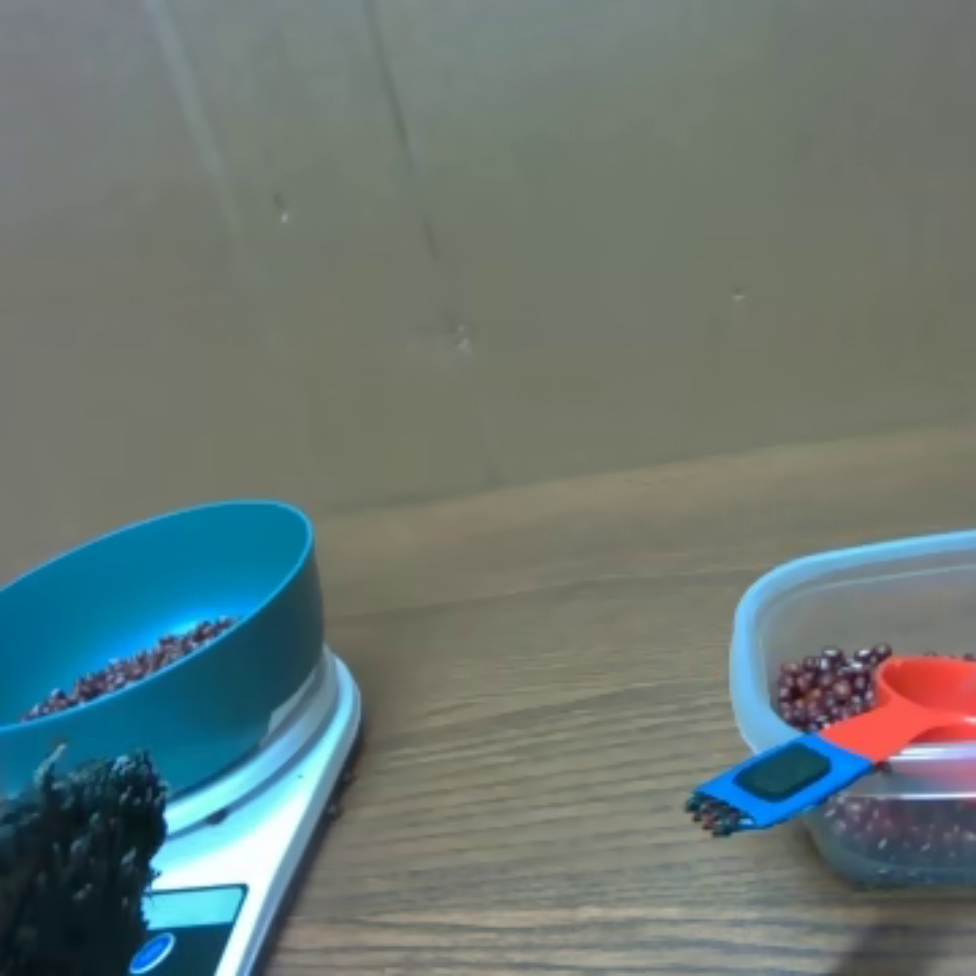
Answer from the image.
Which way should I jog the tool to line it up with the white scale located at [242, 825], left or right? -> Left.
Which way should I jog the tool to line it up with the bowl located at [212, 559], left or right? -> Left.
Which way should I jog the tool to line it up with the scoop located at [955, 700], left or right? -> Right.
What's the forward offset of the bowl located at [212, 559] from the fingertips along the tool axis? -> 31.6 centimeters.
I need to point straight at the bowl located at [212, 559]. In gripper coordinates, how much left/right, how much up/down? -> Left: 19.6 centimeters, then down: 14.8 centimeters.
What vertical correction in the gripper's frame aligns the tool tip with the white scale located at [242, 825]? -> Down: 19.6 centimeters.
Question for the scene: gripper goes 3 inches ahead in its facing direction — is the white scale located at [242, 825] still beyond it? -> Yes.
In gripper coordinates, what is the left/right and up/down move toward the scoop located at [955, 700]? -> Right: 11.5 centimeters, then down: 11.0 centimeters.
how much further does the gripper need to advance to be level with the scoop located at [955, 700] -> 15.7 centimeters.
